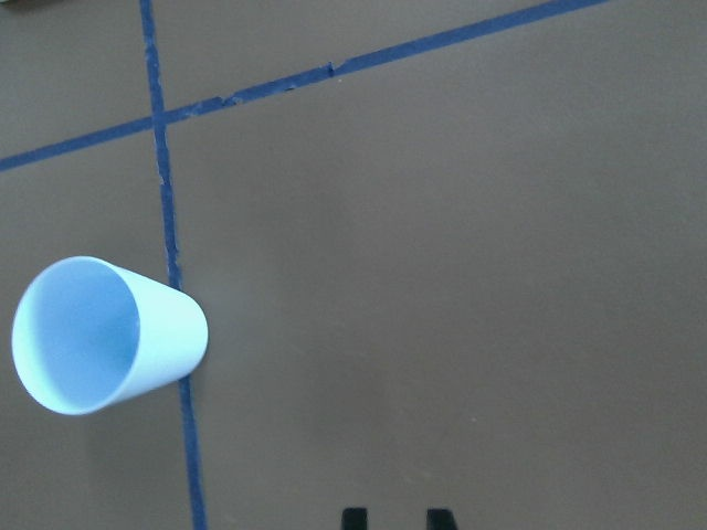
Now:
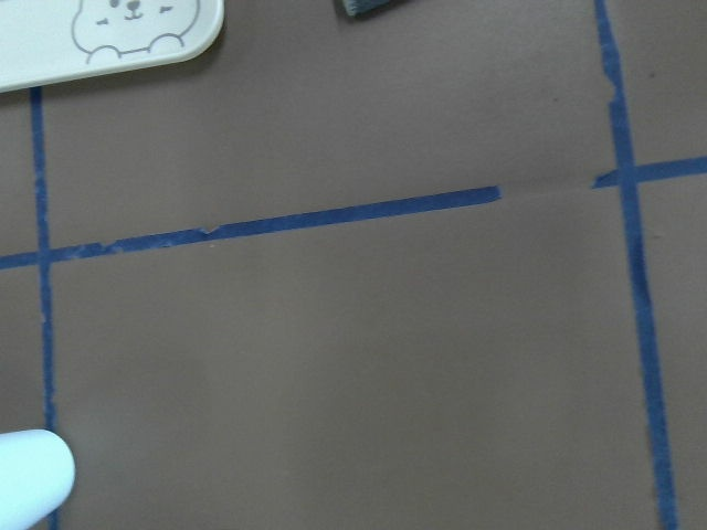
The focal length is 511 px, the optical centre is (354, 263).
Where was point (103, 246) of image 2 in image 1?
[222, 99]
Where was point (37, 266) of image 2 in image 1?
[151, 130]
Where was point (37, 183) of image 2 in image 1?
[147, 51]
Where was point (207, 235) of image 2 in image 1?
[333, 71]
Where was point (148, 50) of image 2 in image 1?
out of view
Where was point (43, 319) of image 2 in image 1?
[162, 182]
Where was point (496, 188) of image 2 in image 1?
out of view
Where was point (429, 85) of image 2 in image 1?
out of view
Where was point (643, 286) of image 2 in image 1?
out of view
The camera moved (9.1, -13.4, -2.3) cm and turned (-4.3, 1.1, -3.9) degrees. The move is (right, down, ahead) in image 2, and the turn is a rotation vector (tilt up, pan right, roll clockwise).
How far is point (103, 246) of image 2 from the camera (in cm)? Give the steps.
Match in image 1: (222, 99)
Lens distortion: small
Without the rotation = (222, 99) rotated by (4.3, -1.1, 3.9) degrees = (221, 45)
Disparity in y = 45 − 246 = -201 px
Pixels from centre = 45 − 263 = -218 px
Depth = (focal length × move down − pixels from centre × move ahead) / disparity = (511 × (-13.4) − (-218) × (-2.3)) / (-201) = (-6847.4 − 501.4) / (-201) = -7348.8 / (-201) = 36.6 cm
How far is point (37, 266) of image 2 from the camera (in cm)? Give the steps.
Match in image 1: (151, 130)
Lens distortion: small
Without the rotation = (151, 130) rotated by (4.3, -1.1, 3.9) degrees = (146, 73)
Disparity in y = 73 − 266 = -193 px
Pixels from centre = 73 − 263 = -190 px
Depth = (focal length × move down − pixels from centre × move ahead) / disparity = (511 × (-13.4) − (-190) × (-2.3)) / (-193) = (-6847.4 − 437) / (-193) = -7284.4 / (-193) = 37.7 cm
